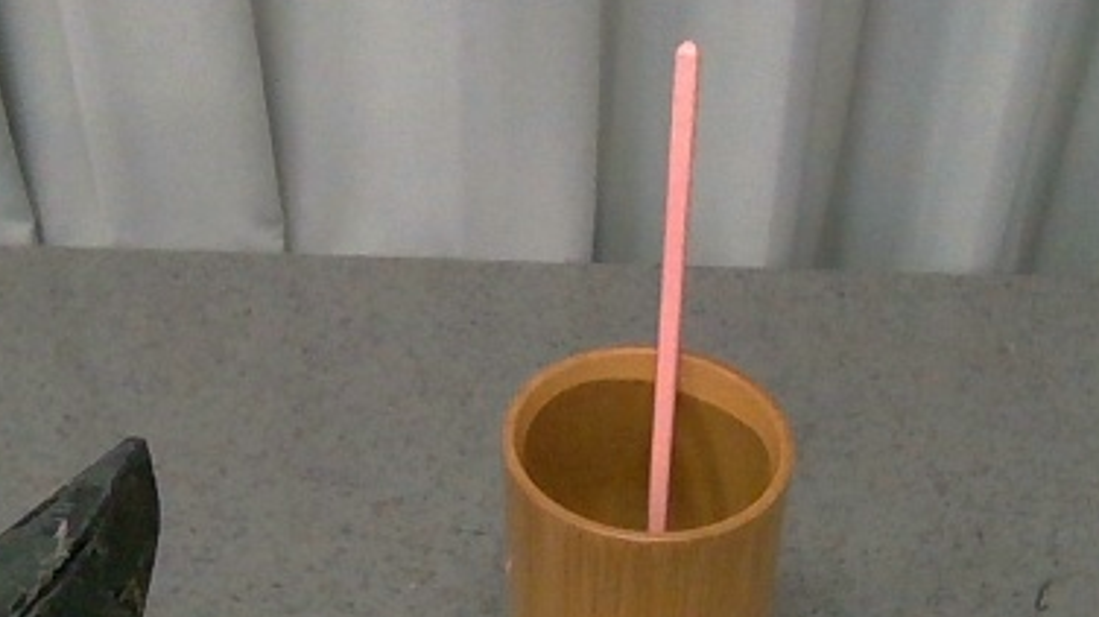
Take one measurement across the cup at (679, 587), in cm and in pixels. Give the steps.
Physical size ~ 7.5 cm
Opposite edges: (510, 587), (773, 587)
Apparent size = 773 - 510 = 263 px
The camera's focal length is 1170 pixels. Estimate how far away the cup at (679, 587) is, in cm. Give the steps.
Distance from the camera = focal length * physical size / apparent size = 1170 * 7.5 / 263 = 33.4 cm
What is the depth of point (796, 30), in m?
0.574
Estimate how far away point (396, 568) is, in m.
0.452
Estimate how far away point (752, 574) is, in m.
0.319
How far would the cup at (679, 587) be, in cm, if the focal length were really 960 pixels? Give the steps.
Distance from the camera = focal length * physical size / apparent size = 960 * 7.5 / 263 = 27.4 cm
